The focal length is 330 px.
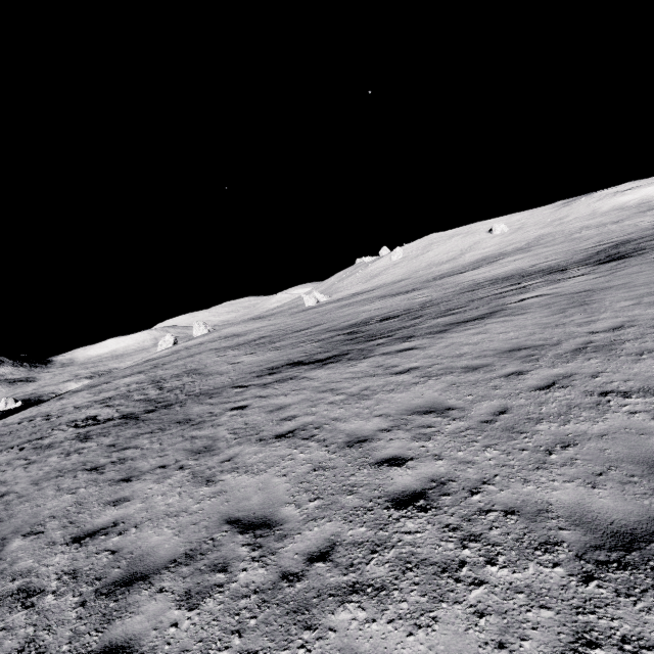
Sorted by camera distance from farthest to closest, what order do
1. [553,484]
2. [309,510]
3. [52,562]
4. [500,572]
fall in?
[52,562] > [309,510] > [553,484] > [500,572]

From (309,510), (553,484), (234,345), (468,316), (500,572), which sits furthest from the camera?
(234,345)

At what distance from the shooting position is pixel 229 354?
3038cm

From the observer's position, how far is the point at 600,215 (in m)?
57.2

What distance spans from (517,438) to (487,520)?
1850mm

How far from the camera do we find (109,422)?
15.0 m

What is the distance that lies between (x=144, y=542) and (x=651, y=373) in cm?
921

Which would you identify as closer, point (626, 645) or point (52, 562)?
point (626, 645)

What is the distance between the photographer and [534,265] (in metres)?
30.6

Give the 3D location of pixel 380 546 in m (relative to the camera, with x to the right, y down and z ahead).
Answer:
(0.63, 2.58, 3.85)

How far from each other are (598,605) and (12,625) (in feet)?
21.7

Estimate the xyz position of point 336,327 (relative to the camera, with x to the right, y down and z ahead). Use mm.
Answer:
(810, 43, 27281)

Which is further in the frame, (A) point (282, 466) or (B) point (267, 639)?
(A) point (282, 466)

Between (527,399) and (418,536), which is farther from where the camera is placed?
(527,399)

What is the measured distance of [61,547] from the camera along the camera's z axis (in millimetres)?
5727

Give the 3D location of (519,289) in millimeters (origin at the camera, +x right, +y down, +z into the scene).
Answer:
(11468, -2221, 19469)

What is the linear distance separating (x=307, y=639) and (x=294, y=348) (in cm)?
1906

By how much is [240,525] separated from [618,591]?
4.44 meters

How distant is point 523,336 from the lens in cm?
1025

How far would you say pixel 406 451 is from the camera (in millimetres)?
5711

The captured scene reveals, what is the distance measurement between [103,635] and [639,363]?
9.51m

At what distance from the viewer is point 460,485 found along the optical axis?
4.47 meters

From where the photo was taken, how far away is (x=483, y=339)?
1113cm
